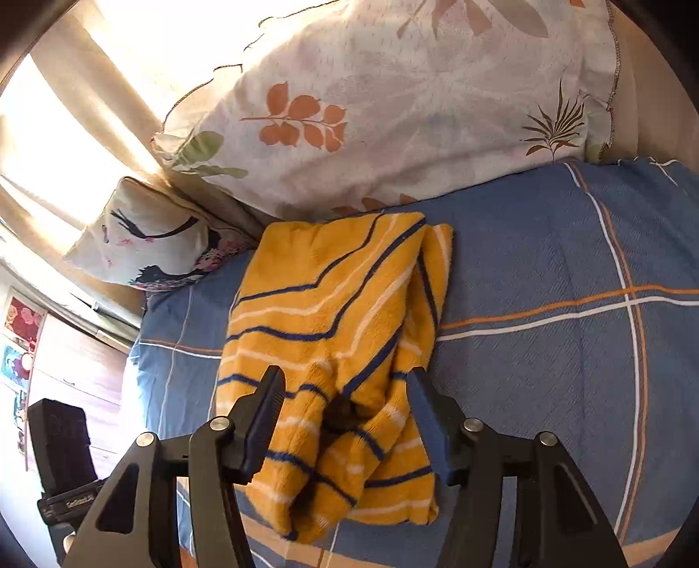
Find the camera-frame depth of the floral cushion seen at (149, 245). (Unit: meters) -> I'd say 0.320 meters.
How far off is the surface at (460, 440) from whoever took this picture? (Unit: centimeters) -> Its depth is about 7.0 centimeters.
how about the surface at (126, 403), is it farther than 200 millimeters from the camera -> Yes.
